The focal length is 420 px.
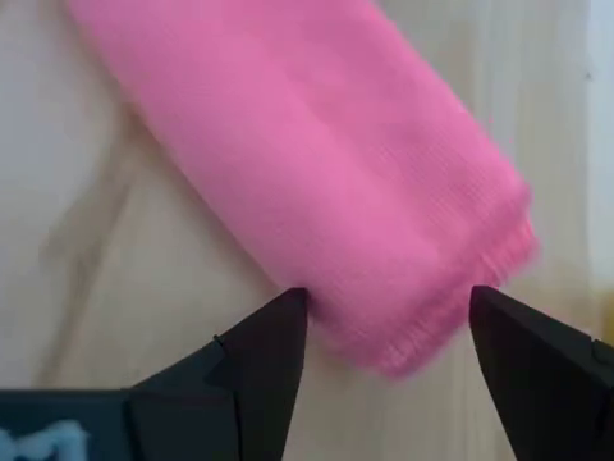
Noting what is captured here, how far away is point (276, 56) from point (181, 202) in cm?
5.0

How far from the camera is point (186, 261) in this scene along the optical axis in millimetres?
123

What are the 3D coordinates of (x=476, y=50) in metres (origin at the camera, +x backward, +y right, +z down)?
(-0.183, 0.078, -0.083)

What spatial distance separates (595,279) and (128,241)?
19.0 cm

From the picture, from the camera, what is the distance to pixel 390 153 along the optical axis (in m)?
0.115

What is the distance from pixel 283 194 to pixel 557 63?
18.0 cm

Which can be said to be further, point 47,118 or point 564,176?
point 564,176

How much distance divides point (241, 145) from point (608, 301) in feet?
0.577

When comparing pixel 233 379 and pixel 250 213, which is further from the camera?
pixel 250 213

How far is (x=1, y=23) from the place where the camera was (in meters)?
0.122

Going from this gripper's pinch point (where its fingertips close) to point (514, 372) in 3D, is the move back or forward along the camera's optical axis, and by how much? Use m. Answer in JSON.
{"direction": "back", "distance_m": 0.029}

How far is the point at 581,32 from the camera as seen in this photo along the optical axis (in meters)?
0.215

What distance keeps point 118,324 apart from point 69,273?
18mm

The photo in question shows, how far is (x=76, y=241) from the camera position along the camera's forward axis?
0.115 metres

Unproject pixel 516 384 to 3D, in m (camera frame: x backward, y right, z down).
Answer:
(-0.079, 0.042, 0.031)

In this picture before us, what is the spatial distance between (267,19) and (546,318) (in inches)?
4.15

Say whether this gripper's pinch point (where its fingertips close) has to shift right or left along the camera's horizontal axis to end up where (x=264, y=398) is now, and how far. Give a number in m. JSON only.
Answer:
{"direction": "left", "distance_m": 0.028}

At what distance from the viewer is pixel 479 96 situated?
177 millimetres

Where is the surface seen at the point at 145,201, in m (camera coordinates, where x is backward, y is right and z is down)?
(-0.123, -0.046, -0.008)

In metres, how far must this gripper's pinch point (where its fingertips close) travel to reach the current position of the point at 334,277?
0.015

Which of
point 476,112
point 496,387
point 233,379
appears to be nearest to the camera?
point 233,379

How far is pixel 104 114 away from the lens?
12.5 centimetres

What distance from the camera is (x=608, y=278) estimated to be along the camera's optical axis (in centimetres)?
17.9

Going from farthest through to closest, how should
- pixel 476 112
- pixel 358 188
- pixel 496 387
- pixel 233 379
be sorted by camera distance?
pixel 476 112 → pixel 358 188 → pixel 496 387 → pixel 233 379

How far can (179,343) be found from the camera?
11.8 cm

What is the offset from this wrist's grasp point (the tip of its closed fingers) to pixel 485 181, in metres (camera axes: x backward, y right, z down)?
(-0.006, 0.030, -0.033)

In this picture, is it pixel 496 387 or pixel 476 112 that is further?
pixel 476 112
